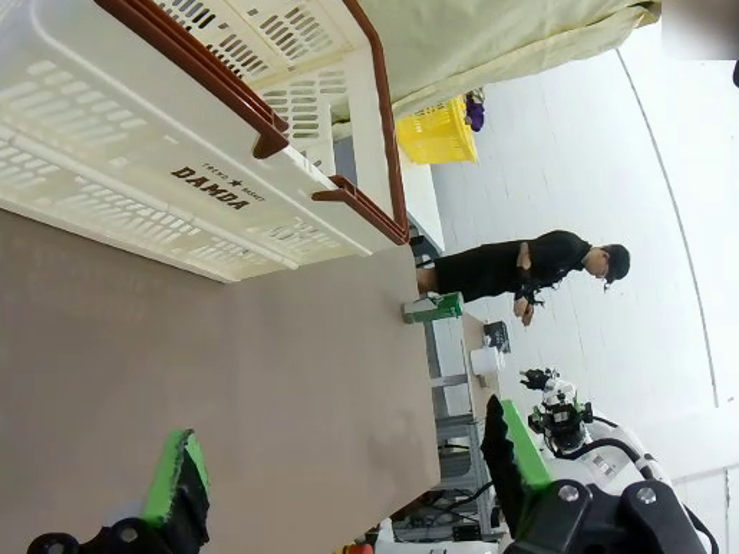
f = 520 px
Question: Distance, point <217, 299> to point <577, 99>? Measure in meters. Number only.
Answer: 4.866

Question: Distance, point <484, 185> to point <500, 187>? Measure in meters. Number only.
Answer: 0.153

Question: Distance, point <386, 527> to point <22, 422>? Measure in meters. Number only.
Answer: 0.987

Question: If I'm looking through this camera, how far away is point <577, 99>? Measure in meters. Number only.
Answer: 4.532

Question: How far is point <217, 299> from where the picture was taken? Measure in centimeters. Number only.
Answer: 52.9

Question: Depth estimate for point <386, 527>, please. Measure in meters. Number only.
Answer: 1.103

